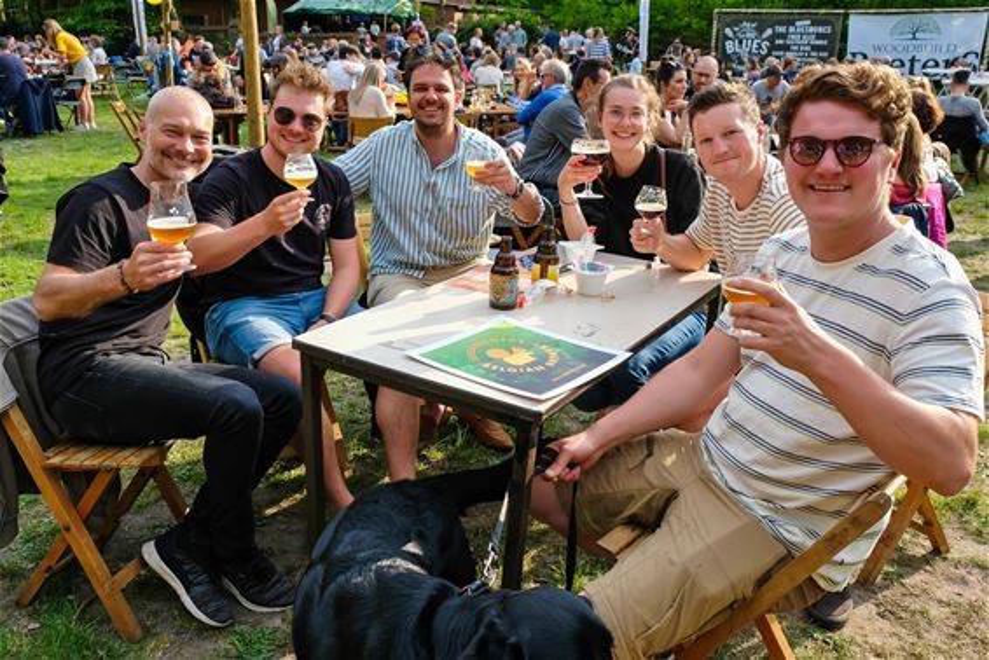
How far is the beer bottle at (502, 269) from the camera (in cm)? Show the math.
Edge pixels: (504, 236), (504, 310)
True size ≈ 25.7 cm
Size in the image = 310 − 236 = 74 px
Focal length ≈ 750 px
Distance from the camera = focal length × true size ÷ size in the image = 750 × 25.7 ÷ 74 = 260.5 cm
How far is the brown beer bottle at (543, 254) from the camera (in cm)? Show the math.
Edge pixels: (548, 226), (545, 279)
True size ≈ 20.5 cm
Size in the image = √((548 − 545)² + (279 − 226)²) = 53 px
Distance from the camera = focal length × true size ÷ size in the image = 750 × 20.5 ÷ 53 = 290.1 cm
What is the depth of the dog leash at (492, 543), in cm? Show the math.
Edge pixels: (508, 497), (464, 594)
True size ≈ 25.7 cm
Size in the image = √((508 − 464)² + (594 − 497)²) = 107 px
Distance from the camera = focal length × true size ÷ size in the image = 750 × 25.7 ÷ 107 = 180.1 cm
